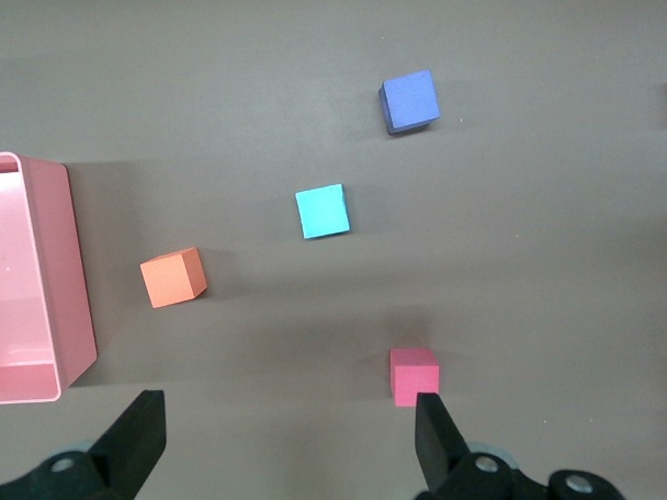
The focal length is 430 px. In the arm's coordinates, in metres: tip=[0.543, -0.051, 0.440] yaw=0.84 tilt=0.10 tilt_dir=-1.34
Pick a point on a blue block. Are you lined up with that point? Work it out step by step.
Blue block: at (407, 97)
Where the gripper would land: (330, 231)
Gap right in the picture ≈ 0.098 m
Gap up in the picture ≈ 0.172 m
Picture right, in the arm's axes = (cos(yaw), sin(yaw)) = (cos(0.84), sin(0.84)) = (0.667, 0.745)
Picture up, in the arm's axes = (-sin(yaw), cos(yaw)) = (-0.745, 0.667)
Move = gap right × picture right + gap up × picture up = 0.098 × (0.667, 0.745) + 0.172 × (-0.745, 0.667) = (-0.063, 0.188) m
Target = tip + move = (0.543, -0.051) + (-0.063, 0.188) = (0.480, 0.137) m
Distance to move = √((-0.063)² + 0.188²) = 0.198 m
Lined up (within 0.02 m)? 0.198 ≥ 0.02, so no
